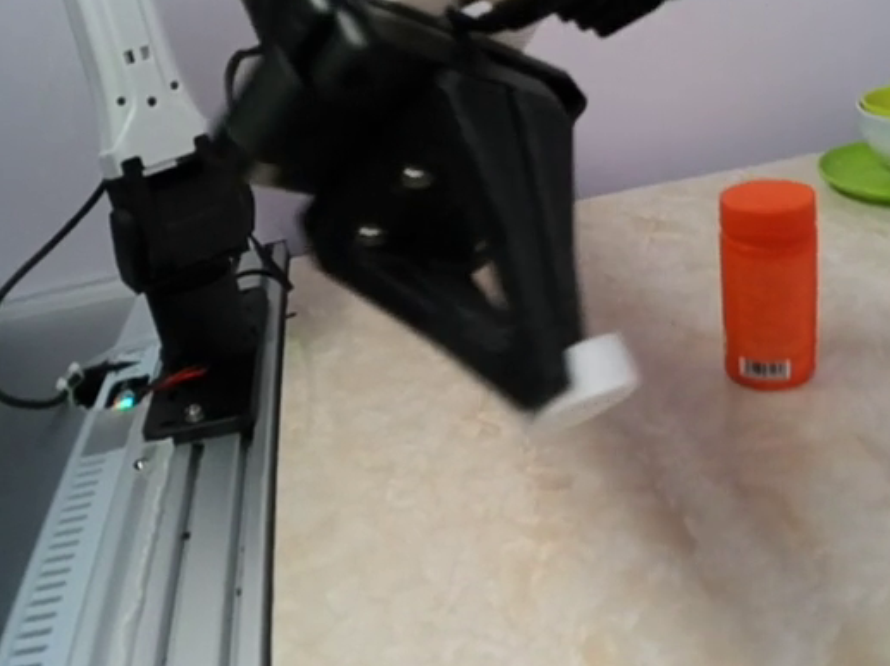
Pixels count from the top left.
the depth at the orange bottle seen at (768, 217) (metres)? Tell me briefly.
Roughly 0.433 metres.

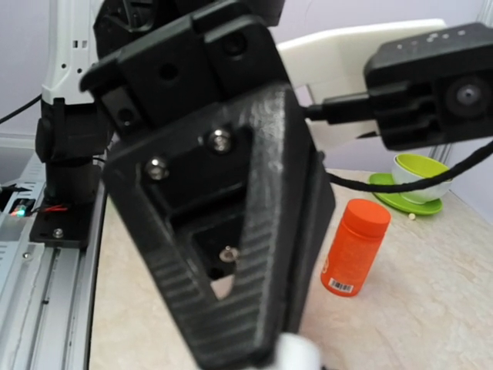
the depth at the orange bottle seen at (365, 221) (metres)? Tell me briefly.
Roughly 0.400 metres.

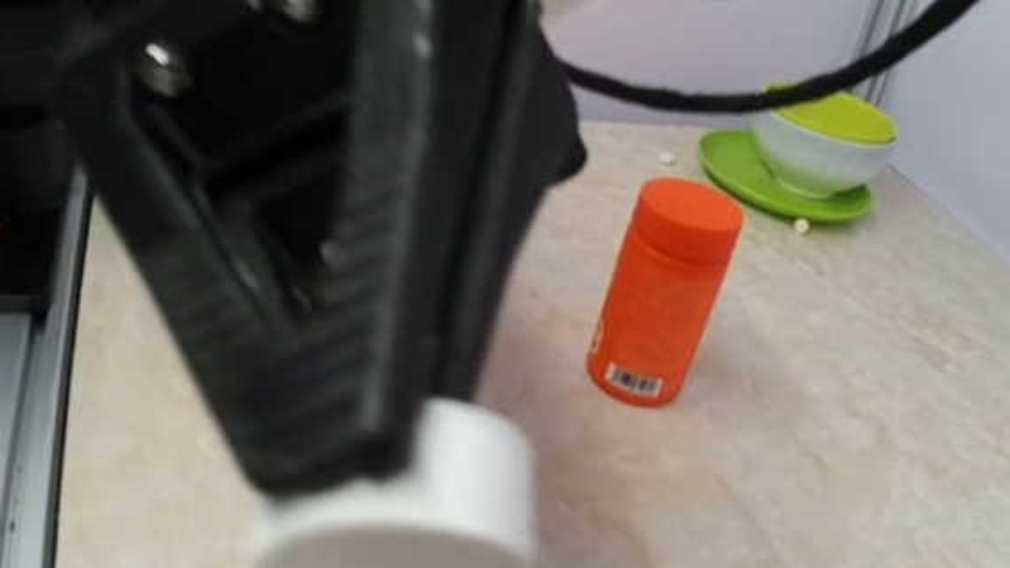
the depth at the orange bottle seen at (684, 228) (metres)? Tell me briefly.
Roughly 0.407 metres.

